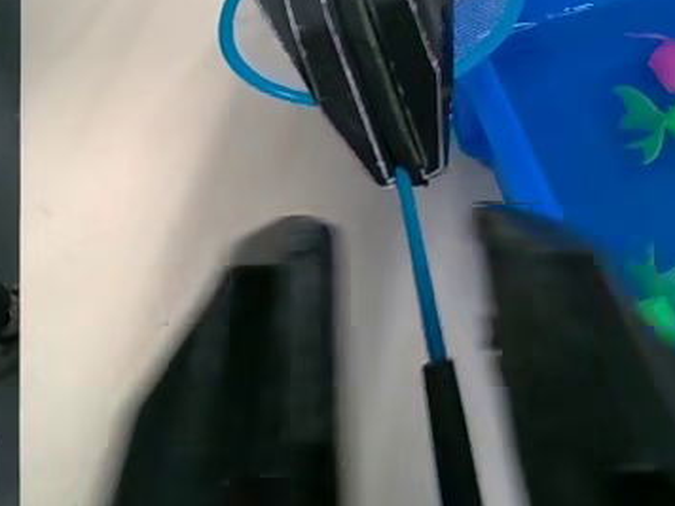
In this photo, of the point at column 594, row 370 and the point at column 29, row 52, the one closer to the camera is the point at column 594, row 370.
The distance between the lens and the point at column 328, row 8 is 11.0 cm.
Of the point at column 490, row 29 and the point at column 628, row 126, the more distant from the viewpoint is the point at column 628, row 126.
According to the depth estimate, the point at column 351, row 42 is 11.1 cm from the camera.
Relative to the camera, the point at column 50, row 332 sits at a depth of 31.6 cm.
